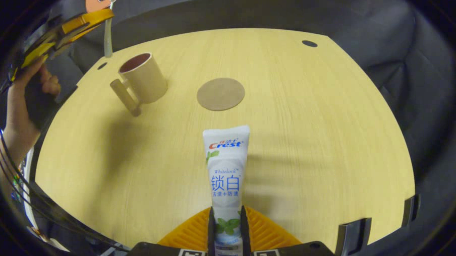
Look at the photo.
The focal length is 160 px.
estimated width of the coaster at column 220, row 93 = 8.9 cm
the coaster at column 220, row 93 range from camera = 28.8 cm
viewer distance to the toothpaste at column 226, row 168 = 12.6 cm
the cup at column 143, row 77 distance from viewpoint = 24.4 cm
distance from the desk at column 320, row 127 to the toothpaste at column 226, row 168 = 19.0 cm
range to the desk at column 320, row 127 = 23.5 cm
